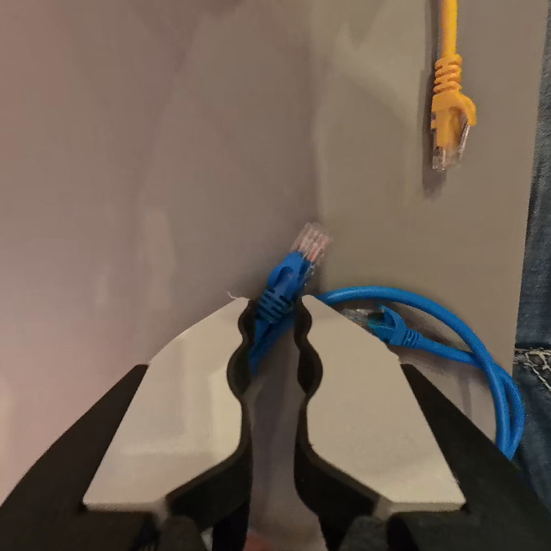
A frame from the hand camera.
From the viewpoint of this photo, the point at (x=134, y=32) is 0.13 m away.
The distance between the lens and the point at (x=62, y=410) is 0.13 m.
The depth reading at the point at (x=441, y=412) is 0.08 m.
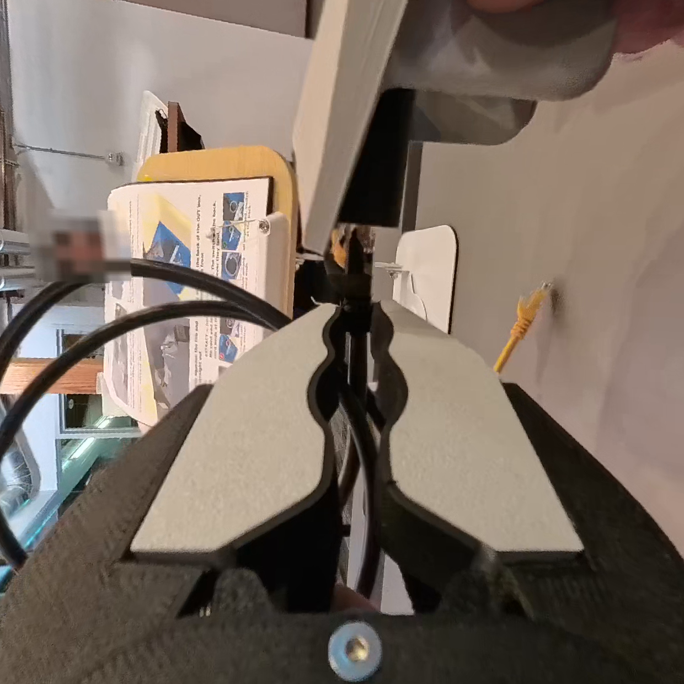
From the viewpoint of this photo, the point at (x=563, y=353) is 0.27 m away.
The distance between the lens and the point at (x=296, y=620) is 0.05 m.
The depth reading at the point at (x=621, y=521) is 0.06 m.
